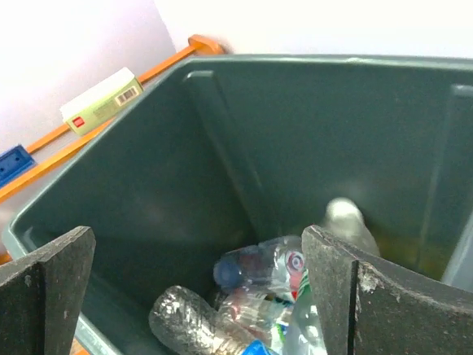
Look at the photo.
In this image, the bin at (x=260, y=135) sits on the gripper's right.
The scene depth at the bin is 39.5cm.
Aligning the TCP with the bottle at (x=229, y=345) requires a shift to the right.
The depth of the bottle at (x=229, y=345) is 32.9cm.
